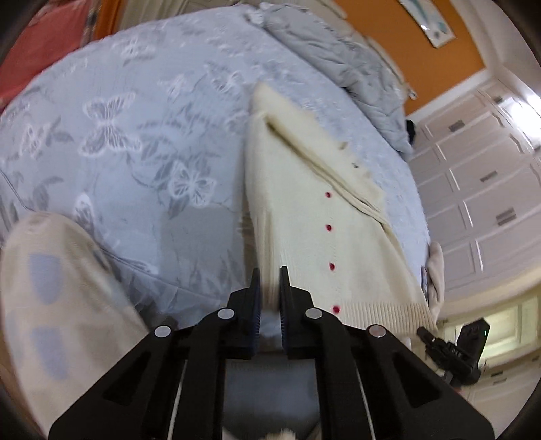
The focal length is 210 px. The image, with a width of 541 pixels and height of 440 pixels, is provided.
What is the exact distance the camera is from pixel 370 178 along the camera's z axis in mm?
632

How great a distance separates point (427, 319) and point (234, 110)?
0.539m

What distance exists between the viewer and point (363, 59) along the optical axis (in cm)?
118.5

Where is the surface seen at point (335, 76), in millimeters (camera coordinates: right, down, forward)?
(374, -816, 939)

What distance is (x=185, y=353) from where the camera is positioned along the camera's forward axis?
6.1 cm

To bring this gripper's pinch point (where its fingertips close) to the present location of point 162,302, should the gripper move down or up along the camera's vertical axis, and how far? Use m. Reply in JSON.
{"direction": "down", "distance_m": 0.059}

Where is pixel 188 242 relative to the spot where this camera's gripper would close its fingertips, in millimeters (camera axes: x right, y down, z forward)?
(-98, -7, 107)

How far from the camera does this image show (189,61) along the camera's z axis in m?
0.346

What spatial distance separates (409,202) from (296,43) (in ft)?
3.391

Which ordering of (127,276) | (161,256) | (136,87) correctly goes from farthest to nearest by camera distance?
(136,87) > (161,256) > (127,276)

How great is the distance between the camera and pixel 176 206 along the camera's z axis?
0.792ft

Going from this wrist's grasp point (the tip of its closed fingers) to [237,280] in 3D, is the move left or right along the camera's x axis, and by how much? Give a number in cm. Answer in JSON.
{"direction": "left", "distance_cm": 4.2}

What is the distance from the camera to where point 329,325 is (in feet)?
0.230

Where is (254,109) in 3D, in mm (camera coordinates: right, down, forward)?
(-33, -235, 397)

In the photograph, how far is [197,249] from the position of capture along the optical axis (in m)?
0.242

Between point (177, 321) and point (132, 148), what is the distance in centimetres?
22.9

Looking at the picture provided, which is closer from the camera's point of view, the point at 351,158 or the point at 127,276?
the point at 127,276

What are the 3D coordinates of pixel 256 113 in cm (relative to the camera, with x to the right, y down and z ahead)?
(-2.9, -21.9, 39.0)

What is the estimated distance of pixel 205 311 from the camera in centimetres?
22.7

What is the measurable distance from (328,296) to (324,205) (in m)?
0.174

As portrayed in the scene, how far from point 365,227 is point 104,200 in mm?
512

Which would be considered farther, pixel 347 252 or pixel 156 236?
pixel 347 252

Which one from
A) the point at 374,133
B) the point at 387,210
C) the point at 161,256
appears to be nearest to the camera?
the point at 161,256

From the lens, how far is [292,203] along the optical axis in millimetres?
342

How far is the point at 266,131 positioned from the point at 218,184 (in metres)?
0.155

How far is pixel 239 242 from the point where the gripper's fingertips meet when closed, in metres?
0.153

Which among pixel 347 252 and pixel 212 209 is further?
pixel 347 252
